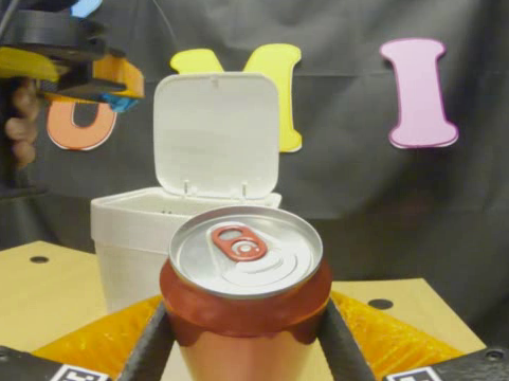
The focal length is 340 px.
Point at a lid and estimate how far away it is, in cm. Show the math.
Position in the image: (217, 109)
Edges: (153, 135), (277, 135)
Span in pixels = 277 − 153 = 124 px
Physical span ≈ 19.3 cm
Depth = focal length × physical span / span in pixels = 340 × 19.3 / 124 = 52.9 cm
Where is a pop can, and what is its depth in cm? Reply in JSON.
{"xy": [244, 276], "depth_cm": 10.8}
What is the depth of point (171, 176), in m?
0.516
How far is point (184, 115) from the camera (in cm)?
50.4
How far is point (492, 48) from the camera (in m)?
0.664
